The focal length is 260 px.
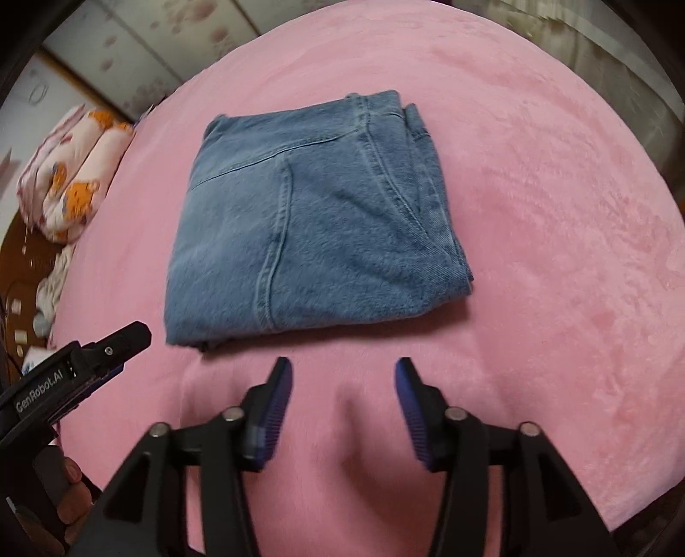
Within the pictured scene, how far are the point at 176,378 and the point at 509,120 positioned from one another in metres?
0.446

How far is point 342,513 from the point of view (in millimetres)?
144

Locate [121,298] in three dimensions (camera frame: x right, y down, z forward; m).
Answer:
(-0.390, 0.007, 0.341)

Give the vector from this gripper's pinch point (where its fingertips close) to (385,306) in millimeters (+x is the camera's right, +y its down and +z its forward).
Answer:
(24, -29, 26)

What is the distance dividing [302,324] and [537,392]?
16.7cm

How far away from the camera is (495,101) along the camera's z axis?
0.195 metres

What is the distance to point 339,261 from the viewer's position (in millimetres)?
177

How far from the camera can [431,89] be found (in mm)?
231

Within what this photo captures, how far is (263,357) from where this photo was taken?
203 millimetres

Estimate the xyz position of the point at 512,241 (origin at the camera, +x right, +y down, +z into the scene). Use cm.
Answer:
(12.2, -3.8, 15.9)

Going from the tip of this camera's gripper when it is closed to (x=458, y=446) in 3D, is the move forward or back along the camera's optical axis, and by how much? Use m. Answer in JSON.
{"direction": "back", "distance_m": 0.069}

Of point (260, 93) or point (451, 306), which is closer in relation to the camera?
point (451, 306)

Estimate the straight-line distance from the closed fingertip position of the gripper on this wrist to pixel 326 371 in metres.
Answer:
0.056

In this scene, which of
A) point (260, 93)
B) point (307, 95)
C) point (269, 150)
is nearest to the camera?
point (269, 150)

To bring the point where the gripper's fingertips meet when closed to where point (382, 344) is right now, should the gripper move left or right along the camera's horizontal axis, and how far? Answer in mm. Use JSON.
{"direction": "right", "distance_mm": 26}

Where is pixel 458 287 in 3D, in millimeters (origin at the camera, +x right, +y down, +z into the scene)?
(66, -4, 141)

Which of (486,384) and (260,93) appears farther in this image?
(260,93)

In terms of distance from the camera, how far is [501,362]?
0.466 feet

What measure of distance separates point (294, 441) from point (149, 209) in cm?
49.1

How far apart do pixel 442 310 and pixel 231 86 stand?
0.736 m

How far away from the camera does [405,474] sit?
14.1 cm

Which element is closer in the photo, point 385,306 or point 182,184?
point 385,306

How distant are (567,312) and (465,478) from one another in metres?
0.151

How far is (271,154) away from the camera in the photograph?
0.817 feet

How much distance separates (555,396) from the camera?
119mm

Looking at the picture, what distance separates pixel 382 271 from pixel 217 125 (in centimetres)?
35.1

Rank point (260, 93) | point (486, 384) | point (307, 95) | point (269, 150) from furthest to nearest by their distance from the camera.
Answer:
point (260, 93) → point (307, 95) → point (269, 150) → point (486, 384)
